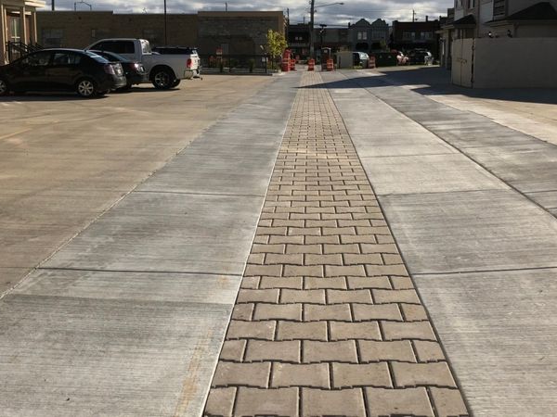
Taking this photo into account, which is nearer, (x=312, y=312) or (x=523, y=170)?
(x=312, y=312)

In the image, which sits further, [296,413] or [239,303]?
[239,303]

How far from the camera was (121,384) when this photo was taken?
4.09 meters

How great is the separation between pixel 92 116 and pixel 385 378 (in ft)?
49.4

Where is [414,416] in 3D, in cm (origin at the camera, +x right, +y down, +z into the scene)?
(69, 106, 368)

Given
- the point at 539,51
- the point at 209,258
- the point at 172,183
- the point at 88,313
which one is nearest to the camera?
the point at 88,313

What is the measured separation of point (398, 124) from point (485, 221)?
9.02 m

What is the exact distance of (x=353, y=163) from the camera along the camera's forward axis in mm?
11521

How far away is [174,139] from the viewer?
547 inches

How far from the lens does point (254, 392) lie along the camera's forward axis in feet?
13.1

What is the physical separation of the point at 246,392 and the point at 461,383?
1.20m

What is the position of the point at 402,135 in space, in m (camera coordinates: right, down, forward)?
(2.44, -1.44, 14.33)

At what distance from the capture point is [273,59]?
65213 mm

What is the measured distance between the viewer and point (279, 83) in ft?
125

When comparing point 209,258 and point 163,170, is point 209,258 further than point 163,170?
No

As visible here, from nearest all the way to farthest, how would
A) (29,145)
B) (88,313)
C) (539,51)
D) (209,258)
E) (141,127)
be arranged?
(88,313)
(209,258)
(29,145)
(141,127)
(539,51)

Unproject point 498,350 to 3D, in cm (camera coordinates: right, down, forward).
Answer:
(136, 88, 447)

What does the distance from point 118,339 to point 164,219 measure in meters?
3.20

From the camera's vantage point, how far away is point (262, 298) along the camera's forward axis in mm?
5429

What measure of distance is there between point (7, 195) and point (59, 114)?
10.0 metres

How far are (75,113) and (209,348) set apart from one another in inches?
600

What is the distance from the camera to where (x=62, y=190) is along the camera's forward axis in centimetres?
913

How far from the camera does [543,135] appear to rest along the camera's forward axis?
44.2ft
